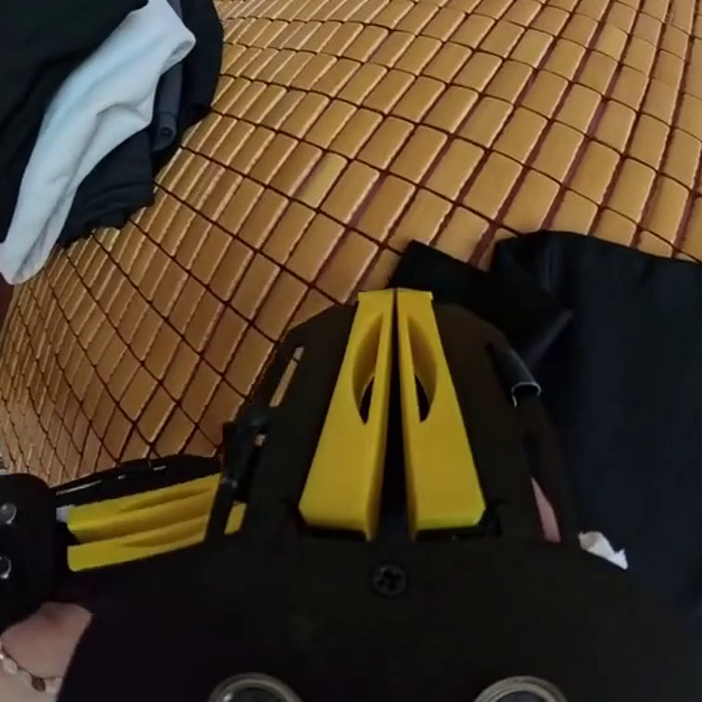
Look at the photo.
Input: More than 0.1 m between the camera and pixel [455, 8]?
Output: yes
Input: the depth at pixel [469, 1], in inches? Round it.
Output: around 7 in
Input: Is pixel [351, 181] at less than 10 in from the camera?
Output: yes
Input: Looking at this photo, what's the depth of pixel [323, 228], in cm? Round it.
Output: around 20 cm
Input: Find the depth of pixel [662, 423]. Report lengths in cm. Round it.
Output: around 13 cm
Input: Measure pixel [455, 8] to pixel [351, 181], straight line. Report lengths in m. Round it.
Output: around 0.17 m
